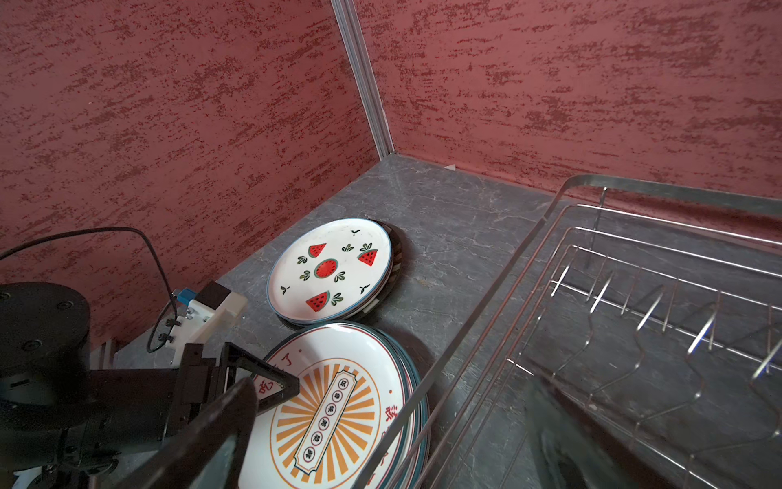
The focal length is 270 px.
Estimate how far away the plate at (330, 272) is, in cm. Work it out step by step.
Physical span ≈ 20.4 cm
Opposite edges: (269, 303), (390, 241)
Apparent span = sqrt((390 - 269)^2 + (303 - 241)^2) = 136 px
Distance from the camera = focal length * physical span / apparent span = 270 * 20.4 / 136 = 40.5 cm
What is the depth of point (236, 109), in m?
0.55
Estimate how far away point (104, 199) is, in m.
0.47
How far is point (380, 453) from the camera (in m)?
0.18
